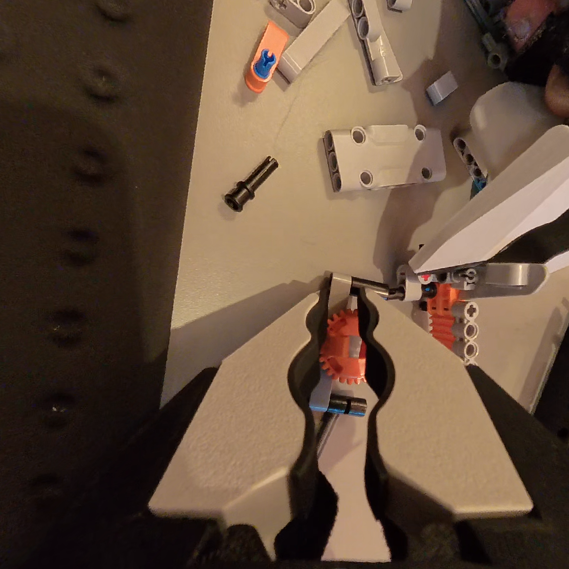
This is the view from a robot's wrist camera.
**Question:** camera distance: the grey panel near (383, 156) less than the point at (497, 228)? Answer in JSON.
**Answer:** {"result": false}

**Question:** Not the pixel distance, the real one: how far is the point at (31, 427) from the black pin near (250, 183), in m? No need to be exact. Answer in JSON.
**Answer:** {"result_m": 0.10}

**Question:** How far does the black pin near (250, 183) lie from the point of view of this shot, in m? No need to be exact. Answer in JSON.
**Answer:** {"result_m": 0.14}

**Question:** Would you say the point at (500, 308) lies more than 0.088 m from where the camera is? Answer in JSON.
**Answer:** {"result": true}

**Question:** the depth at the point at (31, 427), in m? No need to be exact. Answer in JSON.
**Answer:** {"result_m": 0.11}

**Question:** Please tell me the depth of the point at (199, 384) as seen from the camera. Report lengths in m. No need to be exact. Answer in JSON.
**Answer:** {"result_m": 0.09}

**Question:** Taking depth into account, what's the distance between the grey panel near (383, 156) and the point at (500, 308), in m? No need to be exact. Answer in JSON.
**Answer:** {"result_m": 0.10}

